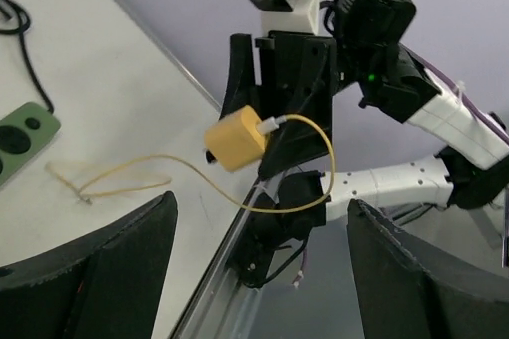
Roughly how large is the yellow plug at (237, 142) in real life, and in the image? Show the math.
Physical span: about 4.3 cm
Edges: (225, 117), (248, 164)
Apparent span = sqrt((248 - 225)^2 + (164 - 117)^2) = 52 px
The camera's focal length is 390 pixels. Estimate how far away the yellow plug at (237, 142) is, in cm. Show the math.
Distance = focal length * physical span / apparent span = 390 * 4.3 / 52 = 32.2 cm
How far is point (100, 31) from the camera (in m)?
0.68
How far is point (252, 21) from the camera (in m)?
0.80
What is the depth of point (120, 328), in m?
0.10
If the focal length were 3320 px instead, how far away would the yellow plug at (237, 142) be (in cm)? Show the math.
Distance = focal length * physical span / apparent span = 3320 * 4.3 / 52 = 274.5 cm
